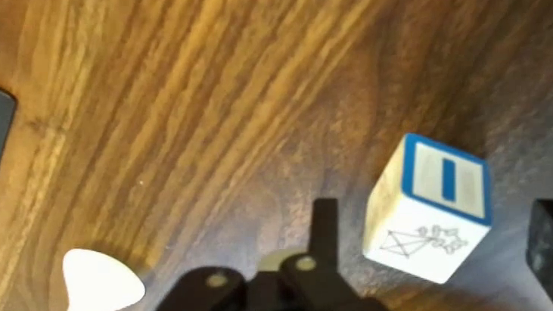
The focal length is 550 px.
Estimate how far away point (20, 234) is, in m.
0.257
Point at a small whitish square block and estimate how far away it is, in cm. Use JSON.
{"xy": [430, 206], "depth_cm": 15.1}
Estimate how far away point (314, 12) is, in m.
0.156
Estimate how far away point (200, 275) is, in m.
0.115
